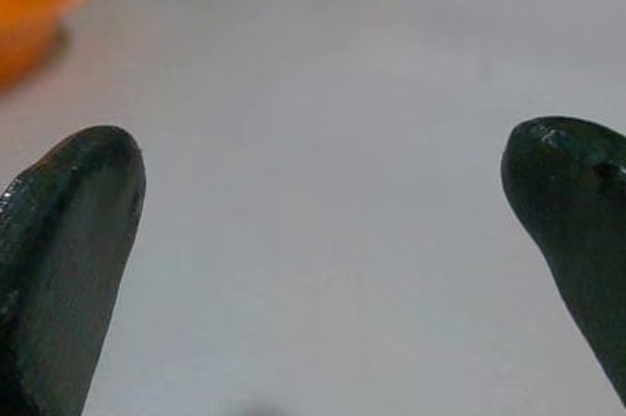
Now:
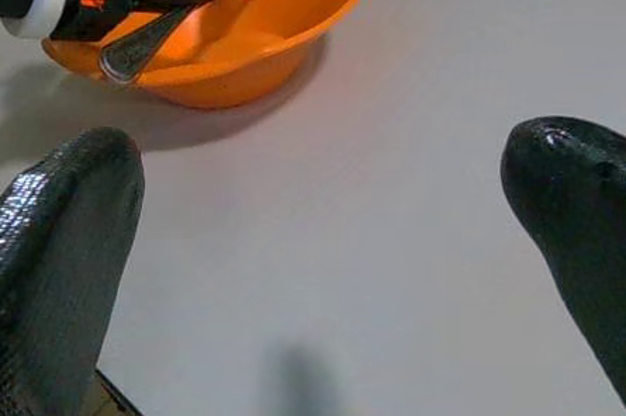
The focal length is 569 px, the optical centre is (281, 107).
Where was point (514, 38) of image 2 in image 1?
[229, 36]
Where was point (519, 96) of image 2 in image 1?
[231, 74]
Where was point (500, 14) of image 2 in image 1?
[220, 21]
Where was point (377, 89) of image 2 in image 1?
[111, 78]
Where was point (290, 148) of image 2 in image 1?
[24, 128]
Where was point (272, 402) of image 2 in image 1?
hidden
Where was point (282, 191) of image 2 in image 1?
[14, 161]
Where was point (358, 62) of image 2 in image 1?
[94, 59]
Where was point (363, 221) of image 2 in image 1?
hidden
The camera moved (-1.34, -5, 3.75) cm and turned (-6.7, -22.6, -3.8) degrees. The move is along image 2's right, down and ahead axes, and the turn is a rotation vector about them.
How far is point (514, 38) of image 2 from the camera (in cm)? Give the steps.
Match in image 1: (229, 36)
Lens distortion: small
With the camera's turn undone = (229, 36) rotated by (6.7, 22.6, 3.8) degrees = (468, -34)
Shift in y = -34 − 38 = -72 px
Pixels from centre = -34 − 107 = -141 px
Depth = (focal length × move down − pixels from centre × move ahead) / shift = (569 × (-5) − (-141) × 3.75) / (-72) = (-2845 − (-528.75)) / (-72) = -2316.25 / (-72) = 32.2 cm
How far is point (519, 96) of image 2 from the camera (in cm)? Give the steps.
Match in image 1: (231, 74)
Lens distortion: small
With the camera's turn undone = (231, 74) rotated by (6.7, 22.6, 3.8) degrees = (467, 7)
Shift in y = 7 − 96 = -89 px
Pixels from centre = 7 − 107 = -100 px
Depth = (focal length × move down − pixels from centre × move ahead) / shift = (569 × (-5) − (-100) × 3.75) / (-89) = (-2845 − (-375)) / (-89) = -2470 / (-89) = 27.8 cm
